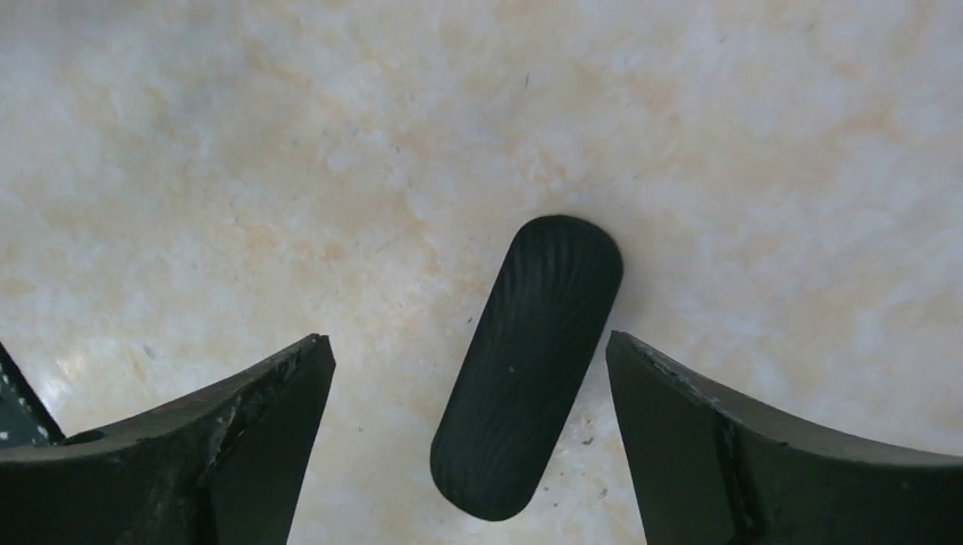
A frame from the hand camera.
Operator: How long is the closed black oblong case? In cm, please.
Robot: 16.2
Operator: So how far away from us is the closed black oblong case in this picture? In cm, please.
Robot: 24.7
Operator: What's the minimum gripper opening that fits around the closed black oblong case? In cm, please.
Robot: 5.9
